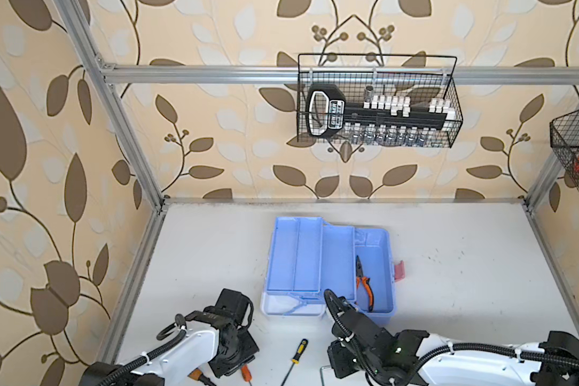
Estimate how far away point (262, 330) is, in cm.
95.7
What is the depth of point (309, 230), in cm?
100.5
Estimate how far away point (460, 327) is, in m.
0.963
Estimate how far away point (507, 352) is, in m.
0.499
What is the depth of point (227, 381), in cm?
87.4
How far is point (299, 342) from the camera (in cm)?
92.7
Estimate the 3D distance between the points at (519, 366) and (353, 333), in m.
0.246
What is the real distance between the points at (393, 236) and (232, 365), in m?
0.593
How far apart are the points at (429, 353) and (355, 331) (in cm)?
12.4
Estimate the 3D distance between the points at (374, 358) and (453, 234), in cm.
62.2
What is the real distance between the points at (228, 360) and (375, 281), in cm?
44.3
